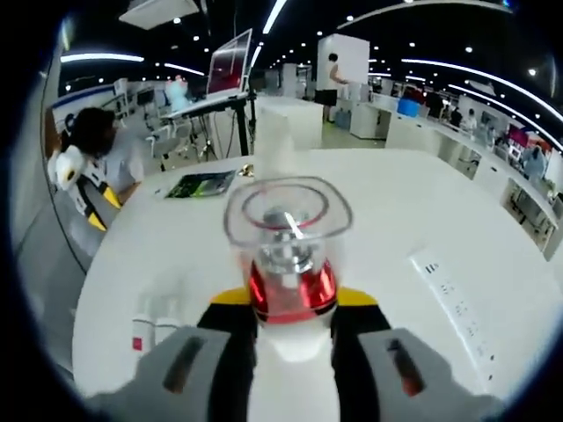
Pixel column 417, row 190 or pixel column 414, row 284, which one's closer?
pixel column 414, row 284
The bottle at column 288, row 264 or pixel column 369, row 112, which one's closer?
the bottle at column 288, row 264
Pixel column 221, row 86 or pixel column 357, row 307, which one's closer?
pixel column 357, row 307
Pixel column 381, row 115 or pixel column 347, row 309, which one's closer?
pixel column 347, row 309
